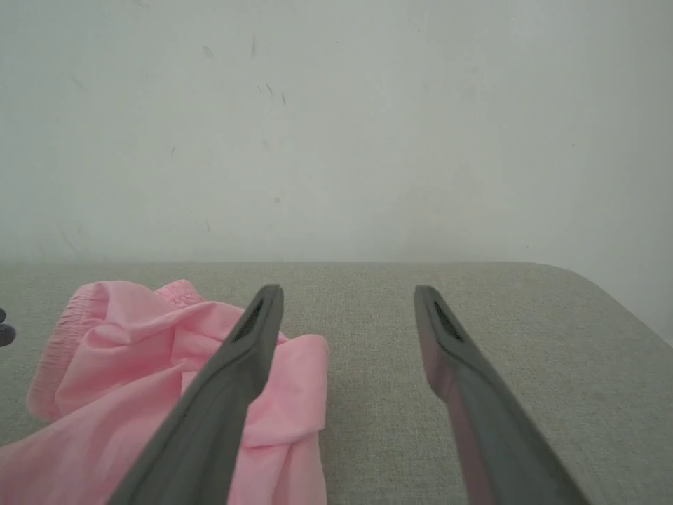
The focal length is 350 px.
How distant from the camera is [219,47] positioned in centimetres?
47.0

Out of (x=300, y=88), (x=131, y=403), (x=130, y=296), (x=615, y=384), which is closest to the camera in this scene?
(x=131, y=403)

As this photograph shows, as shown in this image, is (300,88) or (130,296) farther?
(300,88)

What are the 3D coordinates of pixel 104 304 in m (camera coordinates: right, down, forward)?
(-0.140, 0.031, 0.213)

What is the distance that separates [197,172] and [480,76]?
1.468 feet

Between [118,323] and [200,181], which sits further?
[200,181]

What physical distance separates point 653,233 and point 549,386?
1.712 feet

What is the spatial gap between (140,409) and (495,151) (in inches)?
21.26

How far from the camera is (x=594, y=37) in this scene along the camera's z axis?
44.3 centimetres

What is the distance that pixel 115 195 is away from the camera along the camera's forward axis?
580 mm

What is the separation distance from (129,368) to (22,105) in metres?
0.550

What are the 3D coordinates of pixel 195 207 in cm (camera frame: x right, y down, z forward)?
(-23.6, -7.5, 58.6)

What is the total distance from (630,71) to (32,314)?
79.6cm

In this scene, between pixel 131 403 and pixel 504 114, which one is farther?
pixel 504 114

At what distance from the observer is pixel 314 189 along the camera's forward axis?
56.2 centimetres

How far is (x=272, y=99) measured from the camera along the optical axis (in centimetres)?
50.0

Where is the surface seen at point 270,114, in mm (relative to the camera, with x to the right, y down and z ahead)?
(-97, -202, 511)

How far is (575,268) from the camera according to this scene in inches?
24.25

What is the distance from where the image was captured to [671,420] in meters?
0.234

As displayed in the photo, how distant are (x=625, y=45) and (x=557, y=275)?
33.4 centimetres

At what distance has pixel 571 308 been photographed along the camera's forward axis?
368 millimetres

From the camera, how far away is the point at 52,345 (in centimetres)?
20.8

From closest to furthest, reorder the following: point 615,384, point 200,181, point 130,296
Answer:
1. point 130,296
2. point 615,384
3. point 200,181
